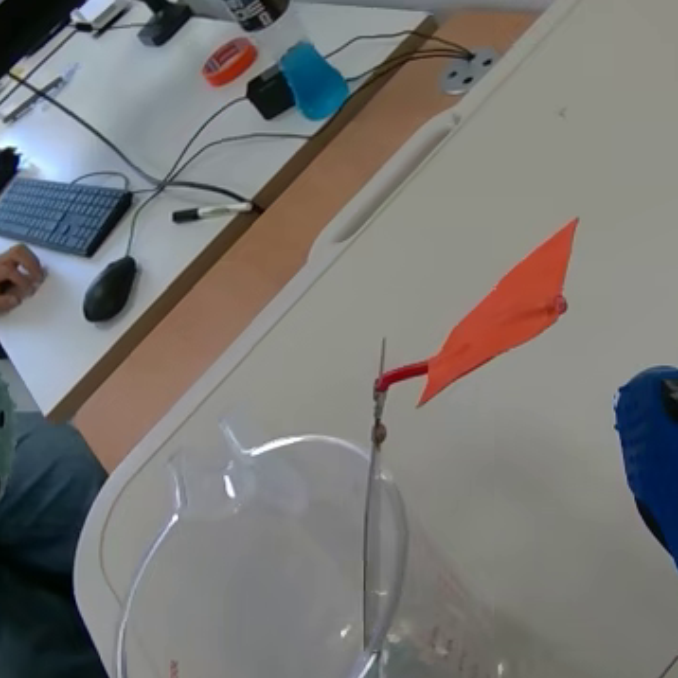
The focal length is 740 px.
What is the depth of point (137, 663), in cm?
21.6
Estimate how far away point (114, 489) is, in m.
0.381
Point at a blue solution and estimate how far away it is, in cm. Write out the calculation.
Pixel: (317, 84)
Endpoints: (283, 55), (337, 108)
Span in the image = sqrt((337 - 283)^2 + (108 - 55)^2) = 76 px
Actual span: about 8.9 cm
Depth = focal length * actual span / span in the image = 740 * 8.9 / 76 = 86.7 cm
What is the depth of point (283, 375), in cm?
37.2
